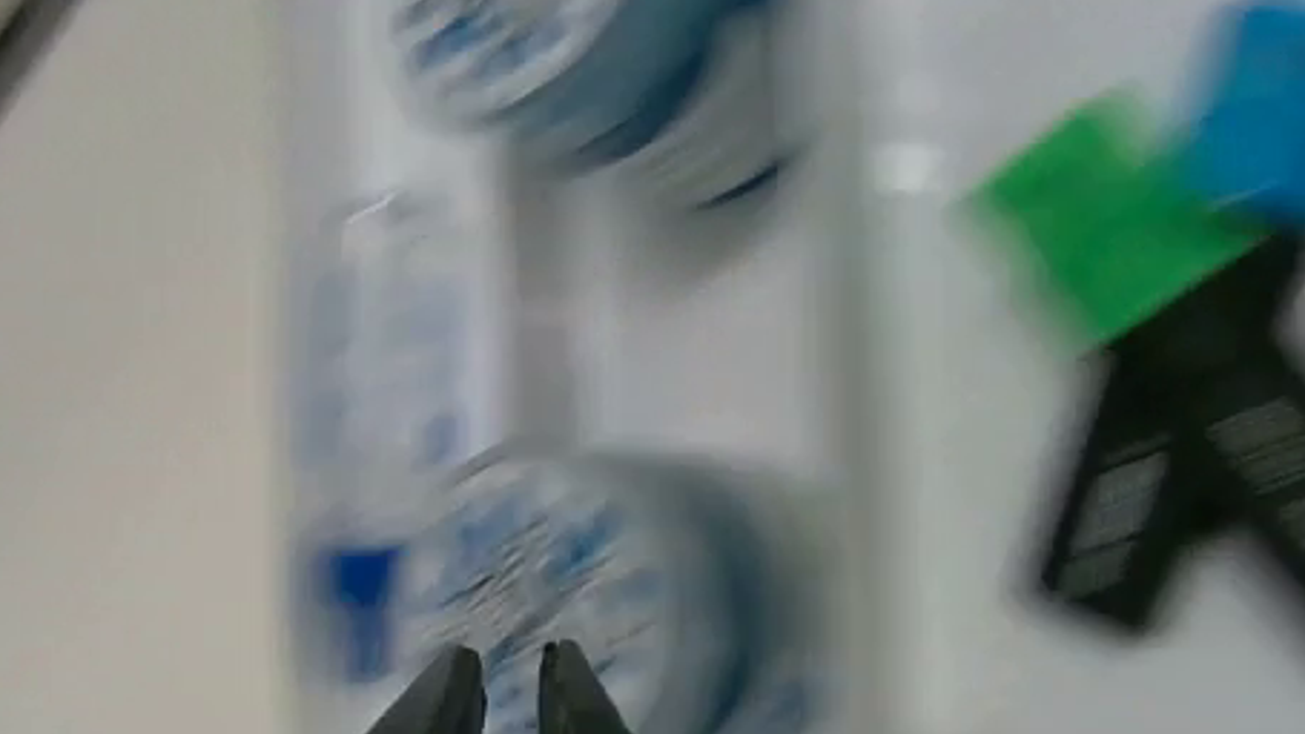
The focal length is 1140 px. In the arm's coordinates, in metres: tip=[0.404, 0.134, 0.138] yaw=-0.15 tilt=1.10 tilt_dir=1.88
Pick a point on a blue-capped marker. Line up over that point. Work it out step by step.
Blue-capped marker: pixel (1294, 67)
Where the gripper would land: (719, 647)
Error right in the image: about 0.078 m
Error up in the image: about 0.089 m
Image right, in the arm's axes = (cos(yaw), sin(yaw)) = (cos(-0.15), sin(-0.15)) = (0.989, -0.149)
Image up, in the arm's axes = (-sin(yaw), cos(yaw)) = (0.149, 0.989)
Move = error right * image right + error up * image up = 0.078 * (0.989, -0.149) + 0.089 * (0.149, 0.989) = (0.090, 0.076) m
Target = tip + move = (0.404, 0.134) + (0.090, 0.076) = (0.494, 0.210) m
Length of the move = sqrt(0.090^2 + 0.076^2) = 0.118 m
Lined up before moving (within 0.02 m)? 0.118 >= 0.02, so no
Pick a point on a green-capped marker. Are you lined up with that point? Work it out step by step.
Green-capped marker: pixel (1108, 210)
Where the gripper would land: (719, 647)
Error right in the image: about 0.049 m
Error up in the image: about 0.073 m
Image right, in the arm's axes = (cos(yaw), sin(yaw)) = (cos(-0.15), sin(-0.15)) = (0.989, -0.149)
Image up, in the arm's axes = (-sin(yaw), cos(yaw)) = (0.149, 0.989)
Move = error right * image right + error up * image up = 0.049 * (0.989, -0.149) + 0.073 * (0.149, 0.989) = (0.059, 0.065) m
Target = tip + move = (0.404, 0.134) + (0.059, 0.065) = (0.463, 0.199) m
Length of the move = sqrt(0.059^2 + 0.065^2) = 0.088 m
Lined up (within 0.02 m)? 0.088 >= 0.02, so no
